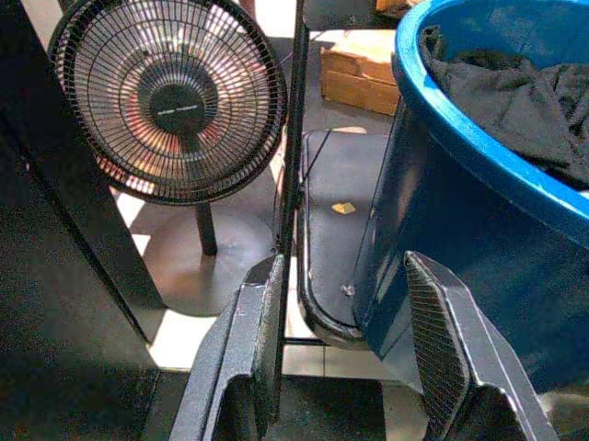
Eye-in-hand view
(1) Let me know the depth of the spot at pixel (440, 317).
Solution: 8.3cm
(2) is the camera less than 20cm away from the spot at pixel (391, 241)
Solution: no
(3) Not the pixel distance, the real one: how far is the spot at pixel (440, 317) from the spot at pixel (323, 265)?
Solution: 41.0cm
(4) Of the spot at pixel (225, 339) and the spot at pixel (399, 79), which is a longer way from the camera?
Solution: the spot at pixel (399, 79)
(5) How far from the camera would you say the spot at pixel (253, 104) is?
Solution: 61.4cm
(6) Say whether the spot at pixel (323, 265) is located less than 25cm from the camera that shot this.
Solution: no
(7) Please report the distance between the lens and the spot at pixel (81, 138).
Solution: 50.1cm
